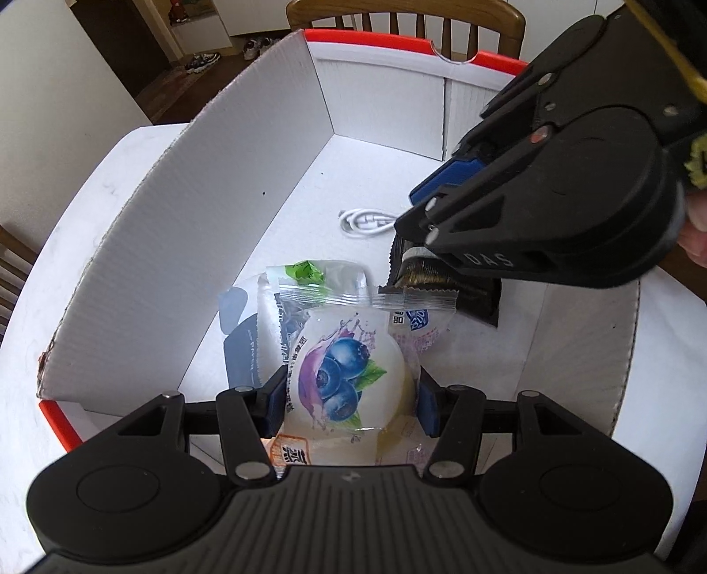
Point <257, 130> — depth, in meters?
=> approx. 0.189 m
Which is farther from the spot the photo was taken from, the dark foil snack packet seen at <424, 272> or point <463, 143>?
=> the dark foil snack packet seen at <424, 272>
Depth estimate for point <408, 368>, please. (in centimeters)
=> approx. 12.0 cm
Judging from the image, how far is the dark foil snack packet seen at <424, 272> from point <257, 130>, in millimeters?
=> approx. 138 mm
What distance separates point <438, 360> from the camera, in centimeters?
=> approx. 18.5 cm
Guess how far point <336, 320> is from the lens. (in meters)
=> approx. 0.132 m
